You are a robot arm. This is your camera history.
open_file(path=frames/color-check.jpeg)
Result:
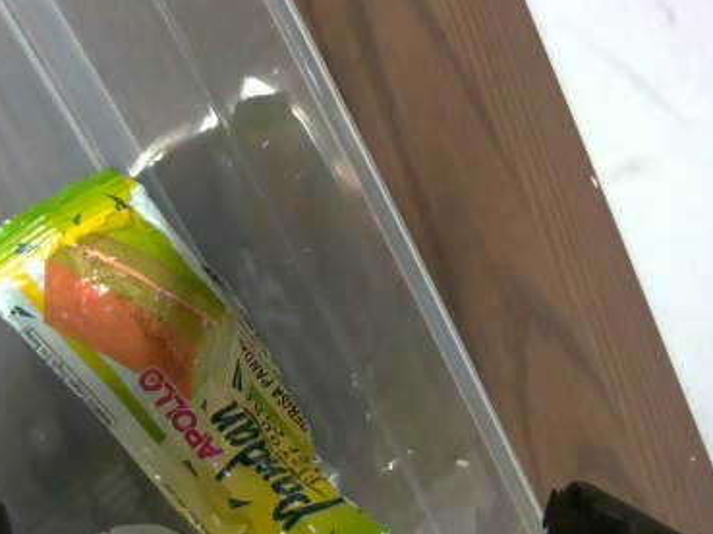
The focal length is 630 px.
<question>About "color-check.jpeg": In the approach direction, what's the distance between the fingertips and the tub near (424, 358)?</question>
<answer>Close to 15.6 centimetres.</answer>
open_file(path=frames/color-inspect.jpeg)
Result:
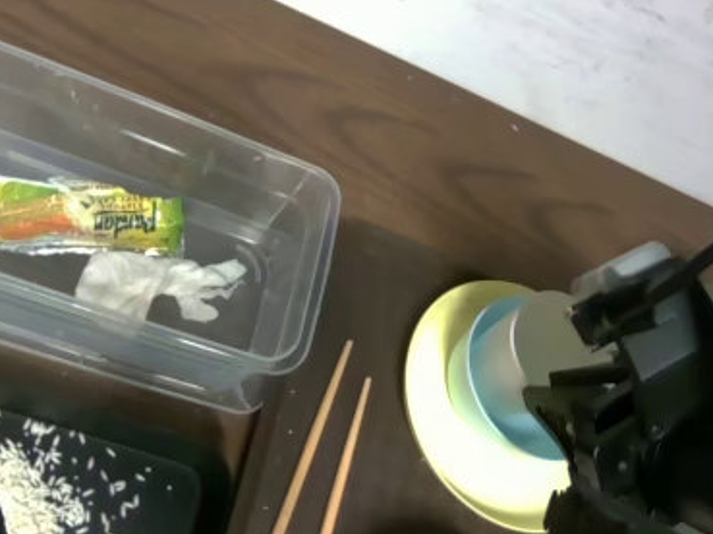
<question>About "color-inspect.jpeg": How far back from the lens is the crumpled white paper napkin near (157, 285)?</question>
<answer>The crumpled white paper napkin near (157, 285) sits about 39.7 centimetres away.</answer>
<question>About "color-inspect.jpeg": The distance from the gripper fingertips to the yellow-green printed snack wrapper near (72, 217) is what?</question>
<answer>roughly 35.3 centimetres</answer>
